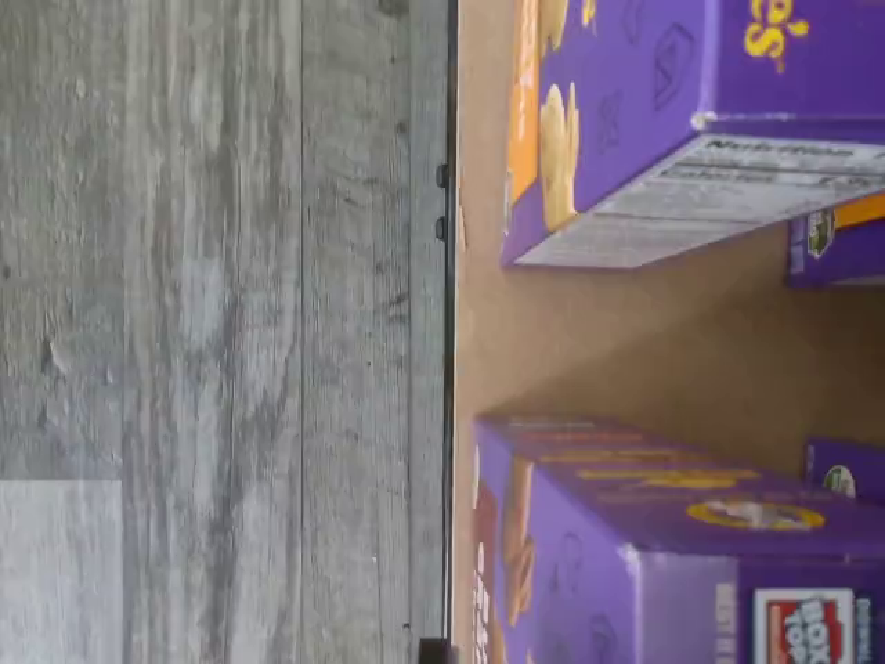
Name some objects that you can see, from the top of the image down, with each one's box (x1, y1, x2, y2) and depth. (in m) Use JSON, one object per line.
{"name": "purple cracker box", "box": [502, 0, 885, 268], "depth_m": 0.129}
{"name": "purple cracker box", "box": [788, 194, 885, 286], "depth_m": 0.268}
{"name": "purple cracker box", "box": [472, 421, 885, 664], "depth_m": 0.119}
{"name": "purple cracker box", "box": [806, 437, 885, 504], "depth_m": 0.279}

